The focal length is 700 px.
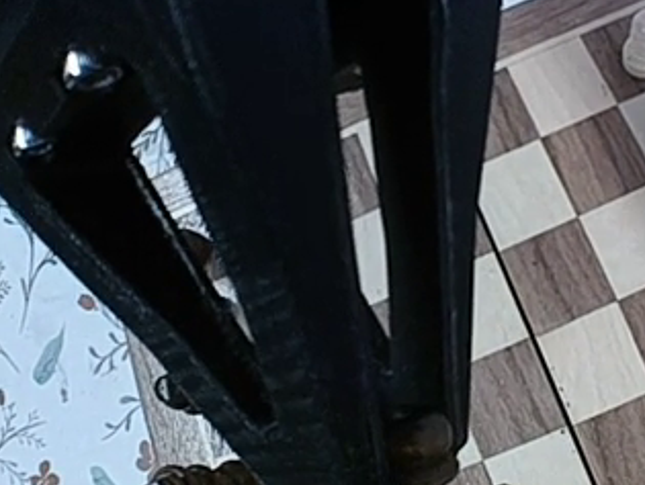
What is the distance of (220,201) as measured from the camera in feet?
0.223

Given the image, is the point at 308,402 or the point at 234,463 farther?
the point at 234,463

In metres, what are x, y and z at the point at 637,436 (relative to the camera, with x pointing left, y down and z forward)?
(-0.093, 0.061, 0.191)

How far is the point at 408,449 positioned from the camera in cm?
8.8

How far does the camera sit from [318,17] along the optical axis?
68 mm

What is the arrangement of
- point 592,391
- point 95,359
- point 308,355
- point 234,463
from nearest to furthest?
point 308,355 → point 592,391 → point 234,463 → point 95,359

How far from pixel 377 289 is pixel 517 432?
66mm

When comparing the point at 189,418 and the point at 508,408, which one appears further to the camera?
the point at 189,418

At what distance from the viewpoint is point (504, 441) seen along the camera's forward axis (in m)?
0.206

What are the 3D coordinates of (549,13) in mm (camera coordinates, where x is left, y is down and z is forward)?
(-82, -83, 235)

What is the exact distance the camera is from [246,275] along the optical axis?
0.072 meters

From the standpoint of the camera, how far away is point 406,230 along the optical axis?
9.6 cm

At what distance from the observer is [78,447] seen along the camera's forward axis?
29.2 cm

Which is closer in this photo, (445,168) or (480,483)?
(445,168)

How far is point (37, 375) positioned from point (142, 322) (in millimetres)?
248

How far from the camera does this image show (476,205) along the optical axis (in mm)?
94

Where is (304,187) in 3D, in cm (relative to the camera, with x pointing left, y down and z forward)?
(0.2, -0.5, 7.0)

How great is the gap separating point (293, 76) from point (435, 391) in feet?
0.170

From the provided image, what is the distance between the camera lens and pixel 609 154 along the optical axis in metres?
0.216

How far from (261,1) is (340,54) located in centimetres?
3.8

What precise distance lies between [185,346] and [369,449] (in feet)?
0.089

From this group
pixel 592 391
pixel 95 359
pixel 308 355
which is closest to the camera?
pixel 308 355

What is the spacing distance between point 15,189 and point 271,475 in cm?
5.2
